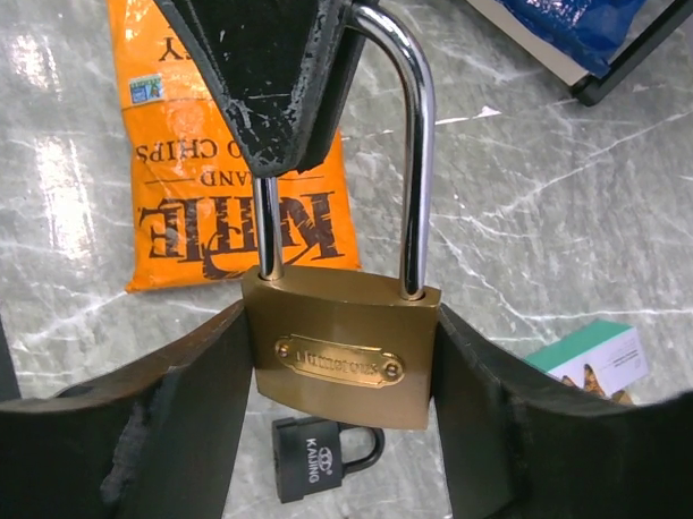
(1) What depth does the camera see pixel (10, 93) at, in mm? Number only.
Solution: 313
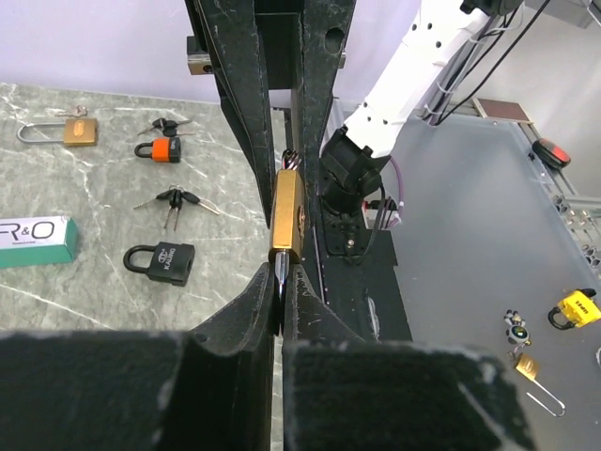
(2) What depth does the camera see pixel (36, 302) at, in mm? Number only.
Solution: 445
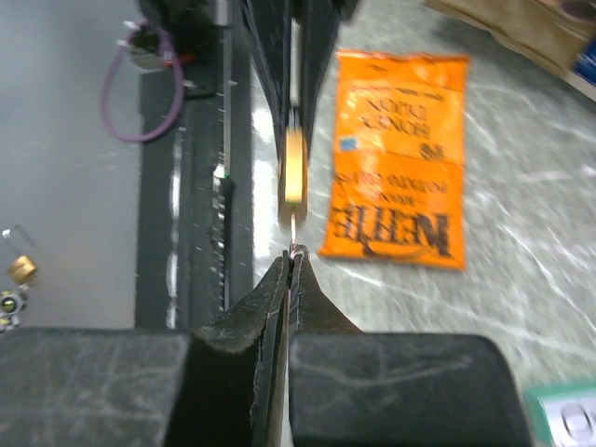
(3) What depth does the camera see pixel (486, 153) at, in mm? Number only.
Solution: 457
